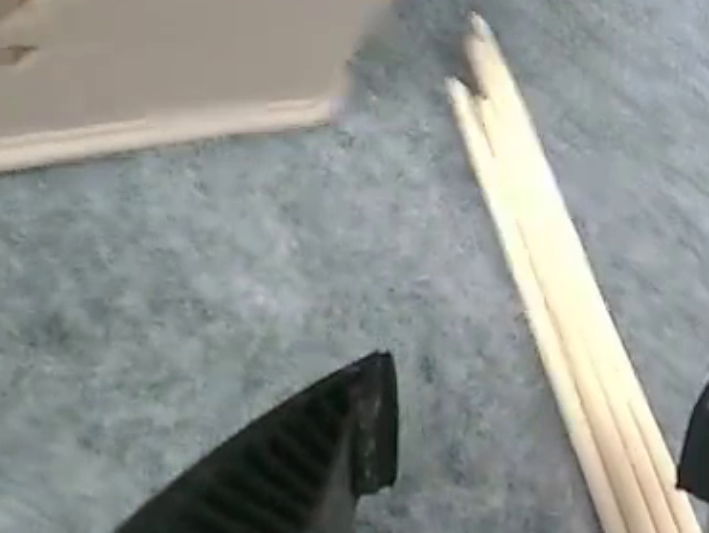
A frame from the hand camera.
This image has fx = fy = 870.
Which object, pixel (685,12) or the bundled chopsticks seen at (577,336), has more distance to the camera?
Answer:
Pixel (685,12).
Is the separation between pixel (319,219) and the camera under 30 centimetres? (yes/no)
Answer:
Yes.
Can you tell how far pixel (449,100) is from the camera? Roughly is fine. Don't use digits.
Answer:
Twenty-three centimetres.
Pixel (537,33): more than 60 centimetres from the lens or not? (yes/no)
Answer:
No.
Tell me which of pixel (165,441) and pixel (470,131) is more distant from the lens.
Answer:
Pixel (470,131).
